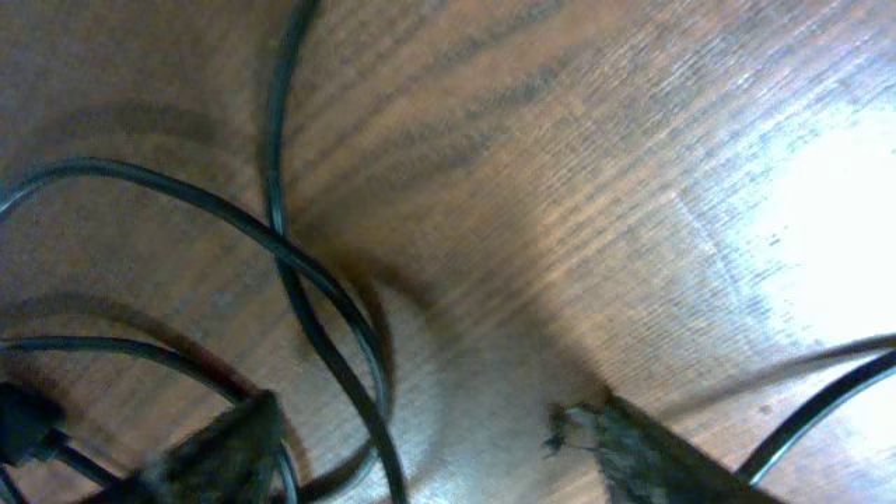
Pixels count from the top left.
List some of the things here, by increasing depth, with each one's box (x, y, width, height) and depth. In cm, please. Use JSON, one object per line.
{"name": "black cable", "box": [736, 350, 160, 136], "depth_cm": 9.0}
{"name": "black cable", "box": [0, 158, 407, 345], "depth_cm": 9.9}
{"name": "black cable", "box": [263, 0, 142, 501], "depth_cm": 11.2}
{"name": "black cable", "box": [55, 444, 64, 43], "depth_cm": 12.4}

